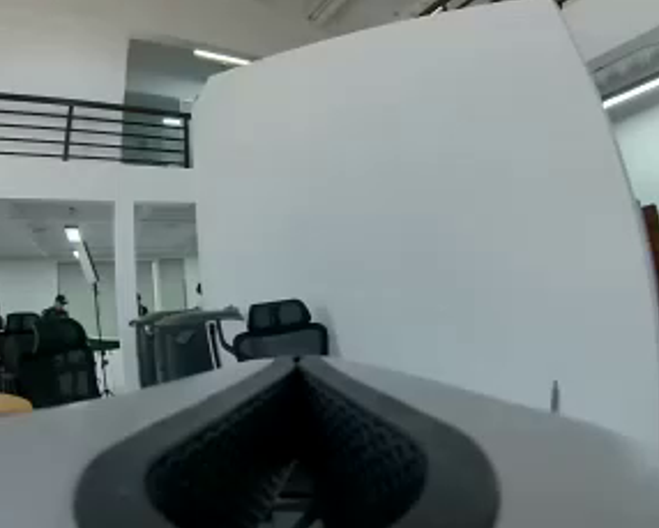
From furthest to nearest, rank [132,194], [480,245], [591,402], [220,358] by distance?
[132,194] > [220,358] > [480,245] > [591,402]

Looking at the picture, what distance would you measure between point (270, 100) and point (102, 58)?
139.57 inches

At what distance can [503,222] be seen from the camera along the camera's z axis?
1204 mm

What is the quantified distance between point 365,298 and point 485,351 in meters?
0.694

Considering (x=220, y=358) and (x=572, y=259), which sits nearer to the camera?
(x=572, y=259)

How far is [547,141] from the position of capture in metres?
1.019

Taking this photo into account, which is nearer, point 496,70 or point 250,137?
point 496,70

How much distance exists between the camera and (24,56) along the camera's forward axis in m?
3.177

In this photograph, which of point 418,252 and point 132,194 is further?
point 132,194

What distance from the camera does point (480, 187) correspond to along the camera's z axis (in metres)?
1.255

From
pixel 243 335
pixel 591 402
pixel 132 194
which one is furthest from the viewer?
pixel 132 194

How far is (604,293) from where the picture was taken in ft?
3.131

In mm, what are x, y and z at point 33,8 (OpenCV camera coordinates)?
(-4384, -3535, 3133)

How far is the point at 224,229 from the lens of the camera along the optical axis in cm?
345.1

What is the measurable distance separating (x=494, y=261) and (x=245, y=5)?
6379 millimetres

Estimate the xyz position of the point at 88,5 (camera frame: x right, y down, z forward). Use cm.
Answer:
(-369.8, -377.7, 359.9)

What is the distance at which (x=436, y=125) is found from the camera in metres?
1.364

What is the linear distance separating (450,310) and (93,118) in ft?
15.379

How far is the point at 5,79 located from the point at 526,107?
18.711 ft

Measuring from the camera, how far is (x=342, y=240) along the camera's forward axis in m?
1.976

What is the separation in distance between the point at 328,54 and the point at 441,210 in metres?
1.233

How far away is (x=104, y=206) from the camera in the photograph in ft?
12.332

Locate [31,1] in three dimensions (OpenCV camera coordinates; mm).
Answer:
(-4450, -3657, 3090)
